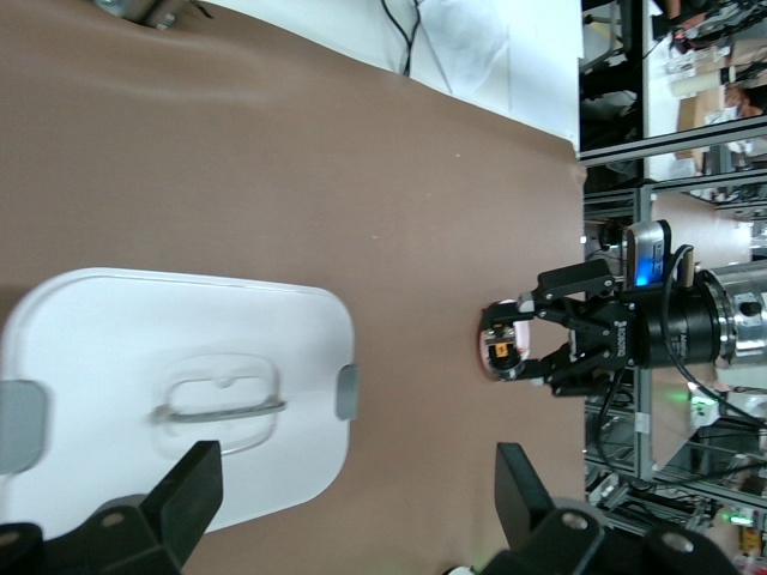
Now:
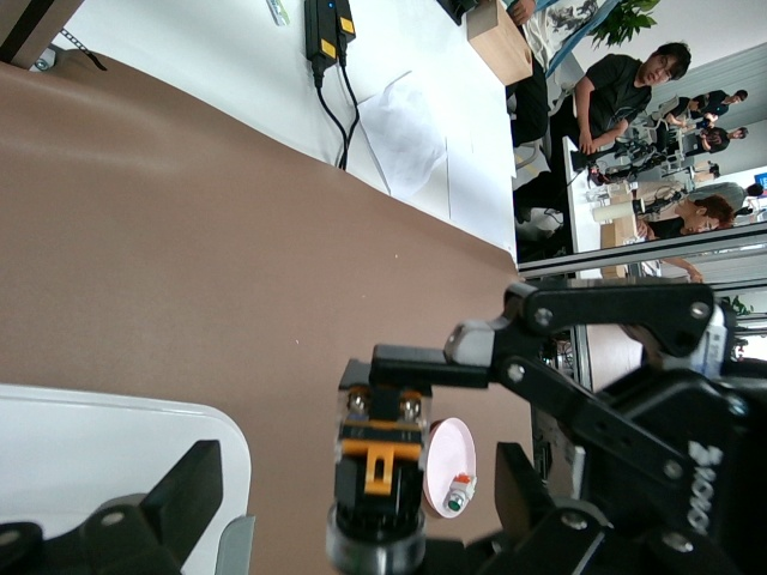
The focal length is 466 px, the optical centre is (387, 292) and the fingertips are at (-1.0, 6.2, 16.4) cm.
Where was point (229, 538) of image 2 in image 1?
[343, 378]
